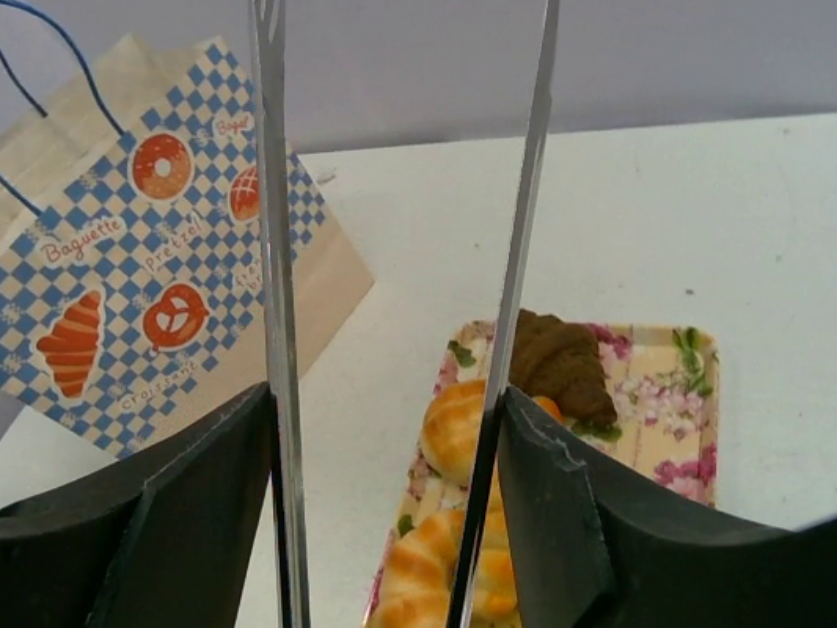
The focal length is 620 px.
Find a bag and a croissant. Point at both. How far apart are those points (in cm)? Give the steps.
Bag: at (104, 297), depth ≈ 41.2 cm
Croissant: at (69, 349), depth ≈ 40.0 cm
Difference in the image plane ≈ 3.9 cm
Depth difference = 41.2 - 40.0 = 1.2 cm
Distance = √(difference in the image plane² + depth difference²) = √(3.9² + 1.2²) = 4.1 cm
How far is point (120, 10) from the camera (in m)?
0.73
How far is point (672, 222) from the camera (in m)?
0.55
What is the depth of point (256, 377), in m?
0.53
